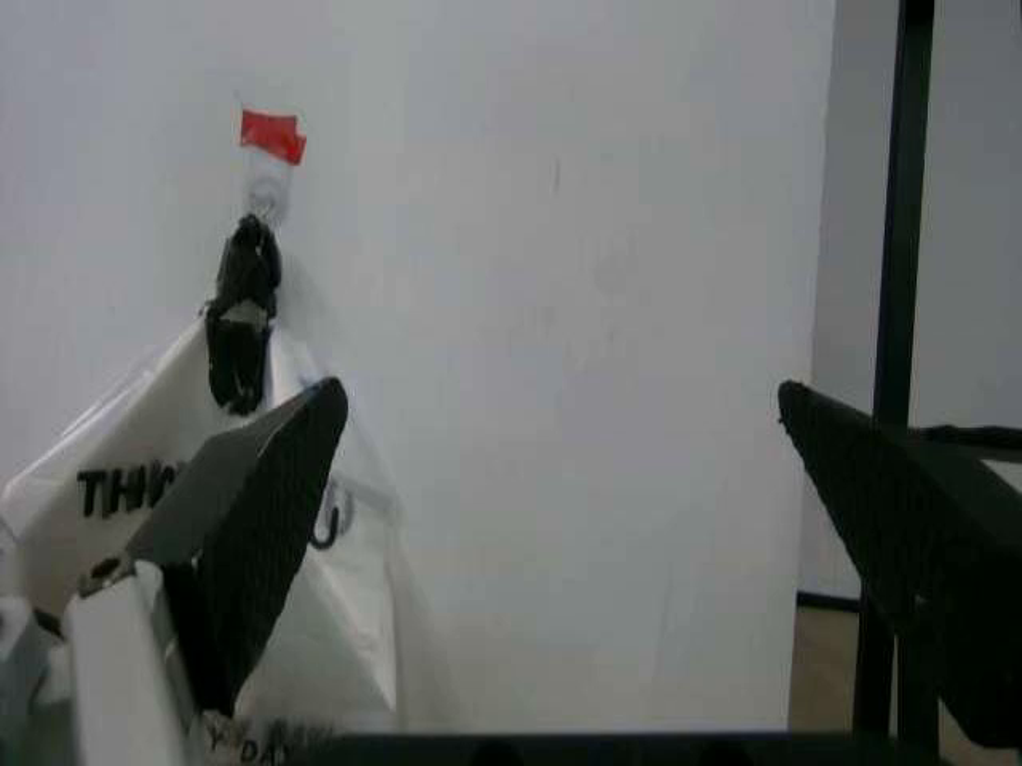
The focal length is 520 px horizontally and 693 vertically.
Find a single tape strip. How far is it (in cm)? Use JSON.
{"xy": [272, 134], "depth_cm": 47.0}
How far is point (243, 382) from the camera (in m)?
0.45
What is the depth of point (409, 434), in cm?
46.1
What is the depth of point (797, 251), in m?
0.48
